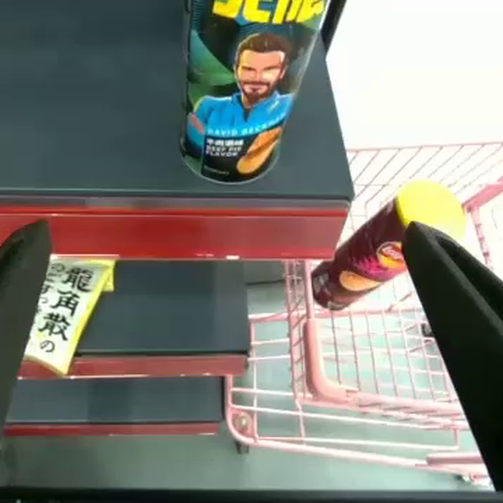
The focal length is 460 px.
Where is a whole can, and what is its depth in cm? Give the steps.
Pixel: (366, 264)
Endpoints: (369, 221), (400, 272)
Apparent size = √((400 − 369)² + (272 − 221)²) = 60 px
Physical size ≈ 6.0 cm
Distance from the camera = focal length × physical size / apparent size = 460 × 6.0 / 60 = 46.0 cm
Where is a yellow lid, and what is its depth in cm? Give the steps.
Pixel: (429, 204)
Endpoints: (395, 198), (462, 214)
Apparent size = √((462 − 395)² + (214 − 198)²) = 69 px
Physical size ≈ 6.1 cm
Distance from the camera = focal length × physical size / apparent size = 460 × 6.1 / 69 = 40.7 cm
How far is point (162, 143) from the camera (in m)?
0.293
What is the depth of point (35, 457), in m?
1.039
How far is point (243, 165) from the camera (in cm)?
26.1
